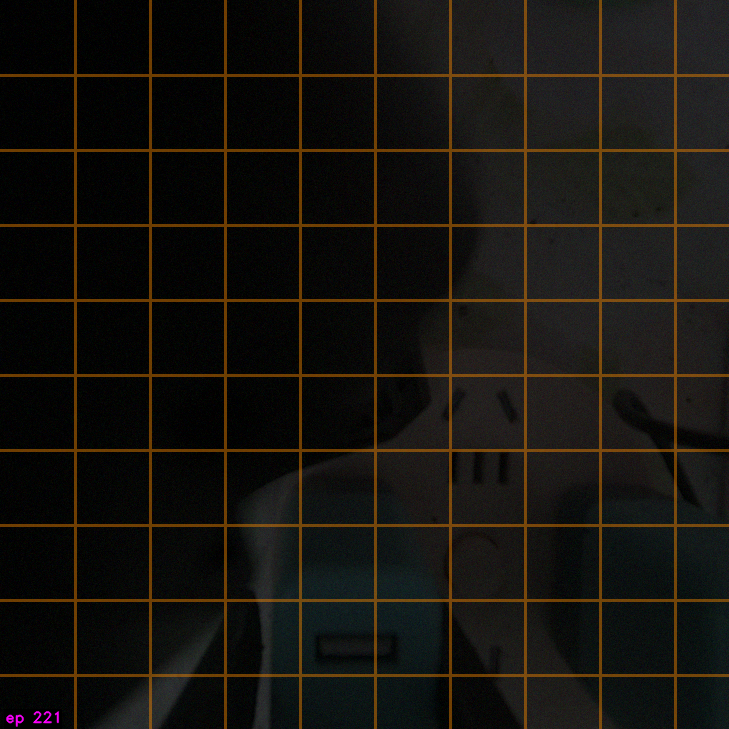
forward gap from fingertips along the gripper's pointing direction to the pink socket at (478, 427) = 3.3 cm
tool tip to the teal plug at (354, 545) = 2.4 cm
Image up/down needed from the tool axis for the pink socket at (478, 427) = Up
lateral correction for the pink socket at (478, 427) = Right
